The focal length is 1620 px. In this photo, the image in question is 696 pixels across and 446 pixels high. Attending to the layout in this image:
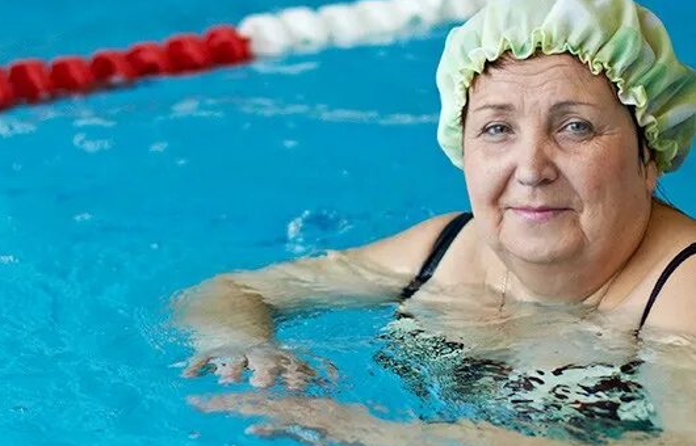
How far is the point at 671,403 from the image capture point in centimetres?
329

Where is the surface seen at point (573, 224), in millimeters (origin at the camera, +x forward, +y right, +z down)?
(3420, 475, 4)

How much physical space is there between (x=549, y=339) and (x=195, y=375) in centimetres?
81

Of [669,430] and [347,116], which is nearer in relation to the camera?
[669,430]

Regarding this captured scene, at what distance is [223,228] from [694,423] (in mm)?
2218

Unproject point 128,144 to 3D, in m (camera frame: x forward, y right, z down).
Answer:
(5.88, -0.80, -0.28)

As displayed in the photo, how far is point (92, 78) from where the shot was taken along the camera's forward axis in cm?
651

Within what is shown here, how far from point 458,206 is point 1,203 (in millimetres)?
1499

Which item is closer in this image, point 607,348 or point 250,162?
point 607,348

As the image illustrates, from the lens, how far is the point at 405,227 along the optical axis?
17.0 feet

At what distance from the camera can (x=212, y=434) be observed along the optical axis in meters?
3.65

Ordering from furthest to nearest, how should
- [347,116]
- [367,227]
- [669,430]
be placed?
[347,116]
[367,227]
[669,430]

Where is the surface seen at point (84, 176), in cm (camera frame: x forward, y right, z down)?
(558, -91, -16)

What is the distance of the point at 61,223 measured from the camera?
5.15m

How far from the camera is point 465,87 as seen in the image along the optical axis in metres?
3.52

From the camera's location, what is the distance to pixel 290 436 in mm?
3456

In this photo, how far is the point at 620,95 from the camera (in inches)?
134

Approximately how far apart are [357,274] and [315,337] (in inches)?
7.4

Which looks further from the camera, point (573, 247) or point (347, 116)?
point (347, 116)

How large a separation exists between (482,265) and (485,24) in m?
0.67

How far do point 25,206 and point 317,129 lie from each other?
1205 mm

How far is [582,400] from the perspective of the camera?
11.5 ft

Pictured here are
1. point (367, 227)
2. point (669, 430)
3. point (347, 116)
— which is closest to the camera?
point (669, 430)
